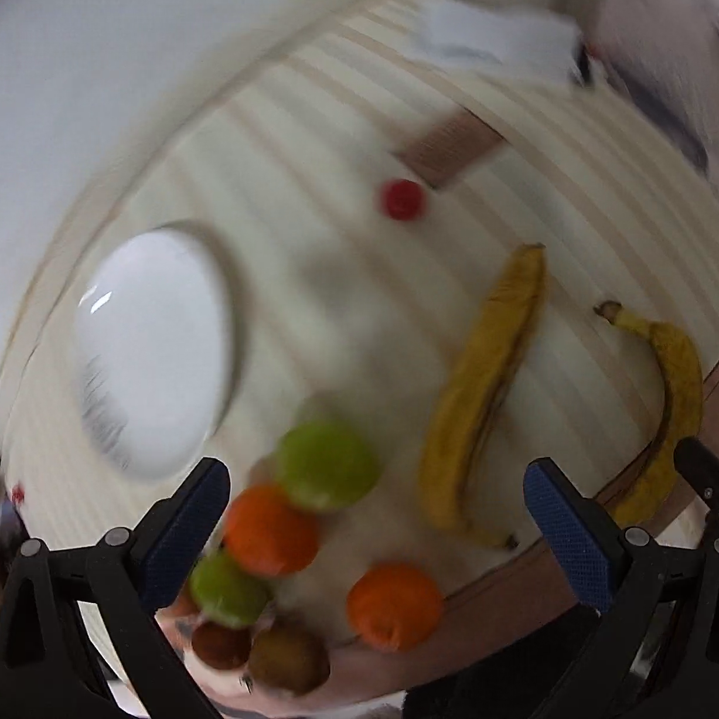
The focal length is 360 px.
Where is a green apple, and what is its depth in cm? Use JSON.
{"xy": [328, 466], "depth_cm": 18.0}
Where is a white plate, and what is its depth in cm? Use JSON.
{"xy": [155, 347], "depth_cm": 24.5}
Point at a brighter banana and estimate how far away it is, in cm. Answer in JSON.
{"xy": [484, 371], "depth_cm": 16.6}
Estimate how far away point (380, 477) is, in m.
0.206
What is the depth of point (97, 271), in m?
0.250
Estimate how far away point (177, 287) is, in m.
0.244
